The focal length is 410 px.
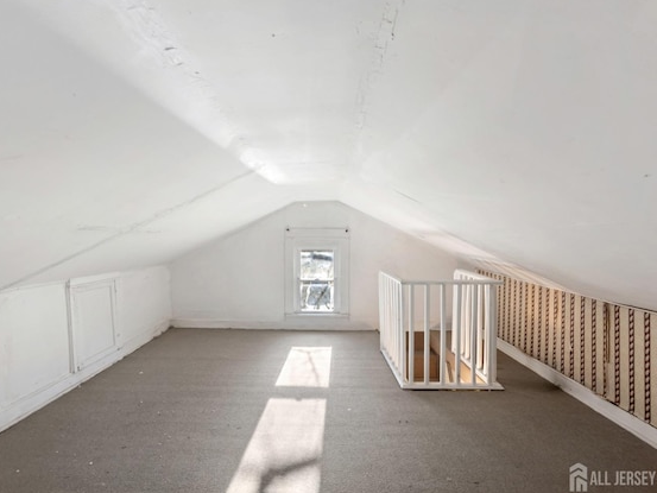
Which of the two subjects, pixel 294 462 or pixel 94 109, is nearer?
pixel 94 109

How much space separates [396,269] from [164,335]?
3.13m

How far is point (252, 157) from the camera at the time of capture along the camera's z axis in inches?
89.1

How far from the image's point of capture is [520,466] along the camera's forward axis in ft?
7.52

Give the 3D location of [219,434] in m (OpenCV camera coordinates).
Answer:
(-0.71, 1.21, 2.62)

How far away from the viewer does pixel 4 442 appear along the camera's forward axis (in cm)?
249

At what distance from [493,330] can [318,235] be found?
2665 mm

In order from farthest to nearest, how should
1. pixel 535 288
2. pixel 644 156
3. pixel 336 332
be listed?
pixel 336 332
pixel 535 288
pixel 644 156

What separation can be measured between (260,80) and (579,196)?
1014 millimetres

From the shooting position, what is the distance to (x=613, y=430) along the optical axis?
2.71 m

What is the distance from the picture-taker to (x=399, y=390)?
3.37 metres

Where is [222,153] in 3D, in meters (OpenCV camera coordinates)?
(-0.52, -0.45, 1.99)

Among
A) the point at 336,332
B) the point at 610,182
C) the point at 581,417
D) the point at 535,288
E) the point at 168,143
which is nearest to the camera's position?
the point at 610,182

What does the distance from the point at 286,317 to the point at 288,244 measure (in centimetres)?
100

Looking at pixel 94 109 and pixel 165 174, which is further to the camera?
pixel 165 174

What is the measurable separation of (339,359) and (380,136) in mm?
2907

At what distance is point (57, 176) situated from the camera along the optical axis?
1.43 meters

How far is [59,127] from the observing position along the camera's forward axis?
115 cm

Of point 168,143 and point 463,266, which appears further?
point 463,266

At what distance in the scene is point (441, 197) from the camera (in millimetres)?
2237

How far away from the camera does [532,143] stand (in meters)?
1.10

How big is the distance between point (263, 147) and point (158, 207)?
0.82 meters

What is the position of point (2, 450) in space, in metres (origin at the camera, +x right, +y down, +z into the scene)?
(-1.96, 1.23, 2.39)
